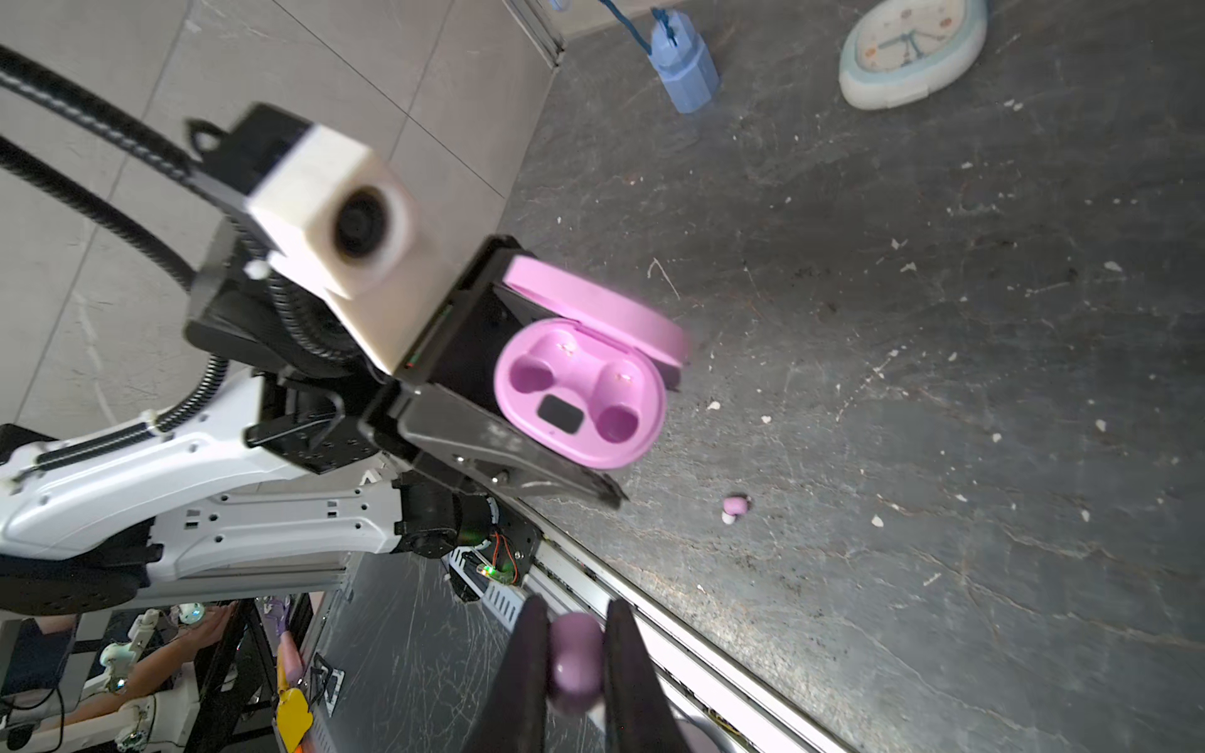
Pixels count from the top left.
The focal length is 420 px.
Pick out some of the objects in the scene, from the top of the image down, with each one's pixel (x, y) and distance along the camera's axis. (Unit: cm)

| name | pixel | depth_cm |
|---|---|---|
| white and blue clock | [901, 52] | 38.2 |
| blue plastic bottle | [683, 63] | 49.7 |

